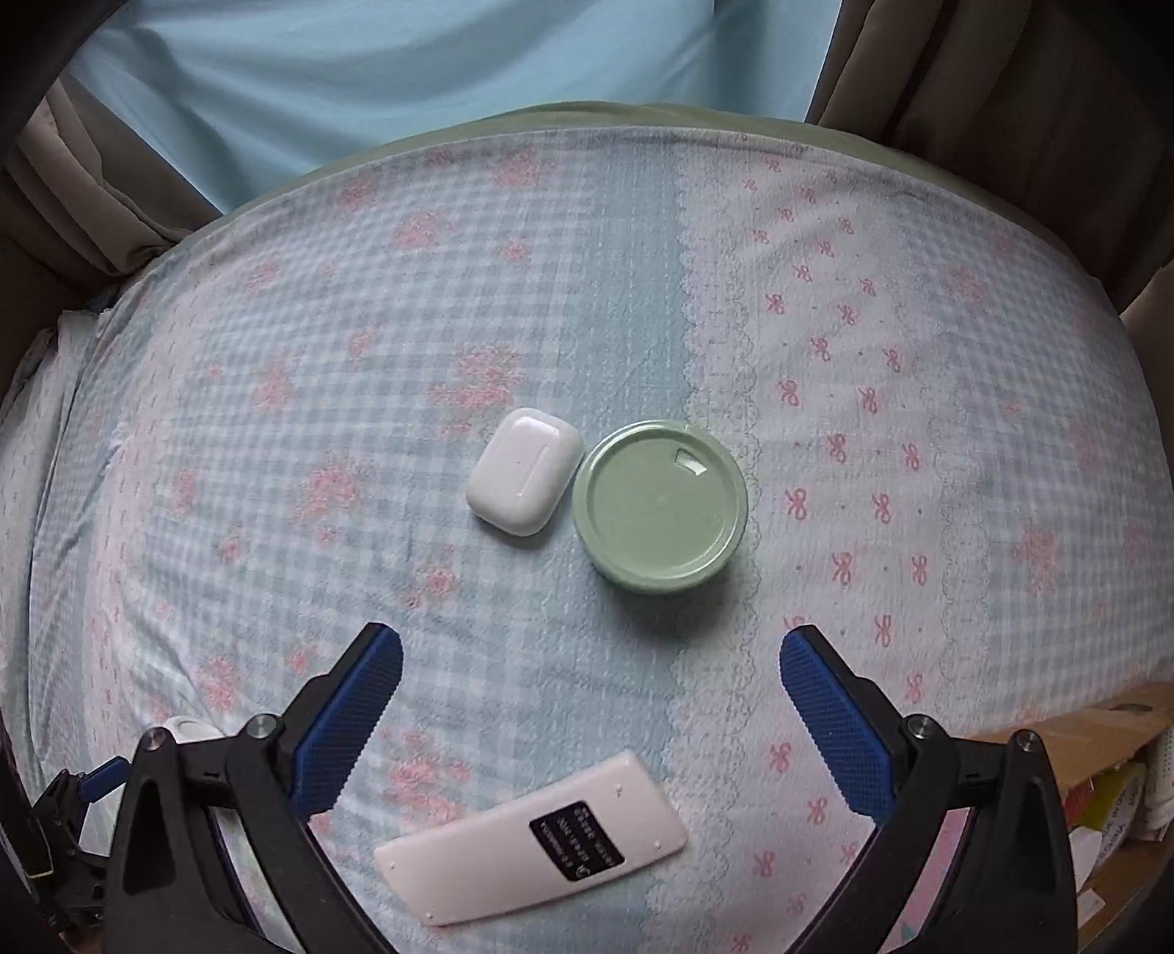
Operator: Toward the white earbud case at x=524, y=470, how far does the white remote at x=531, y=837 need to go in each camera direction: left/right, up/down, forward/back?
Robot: left 0.4 centimeters, up 16.3 centimeters and forward 4.4 centimeters
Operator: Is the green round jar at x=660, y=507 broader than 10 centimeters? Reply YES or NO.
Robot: NO
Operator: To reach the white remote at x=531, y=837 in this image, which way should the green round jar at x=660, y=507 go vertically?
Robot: down
